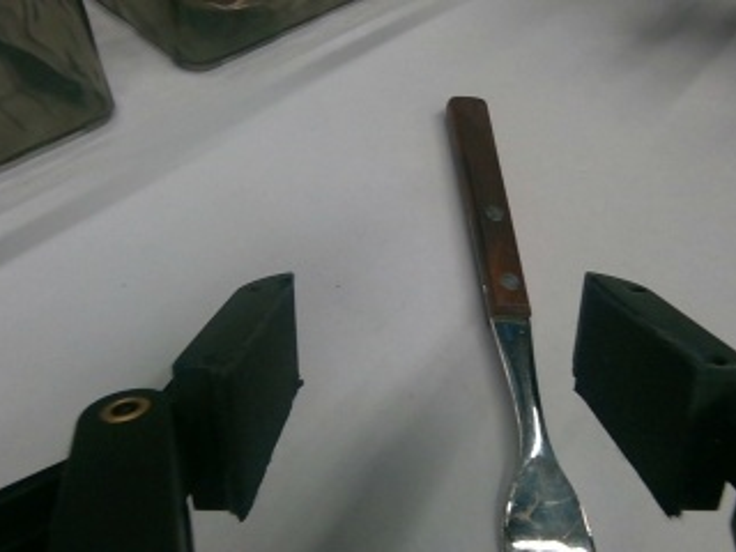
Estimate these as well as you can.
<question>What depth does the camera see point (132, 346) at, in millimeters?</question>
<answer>That's 134 millimeters.</answer>
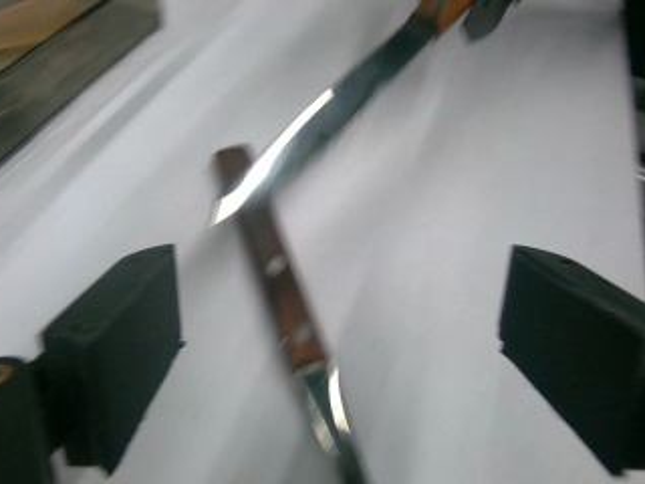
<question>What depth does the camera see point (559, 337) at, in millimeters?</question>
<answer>That's 80 millimeters.</answer>
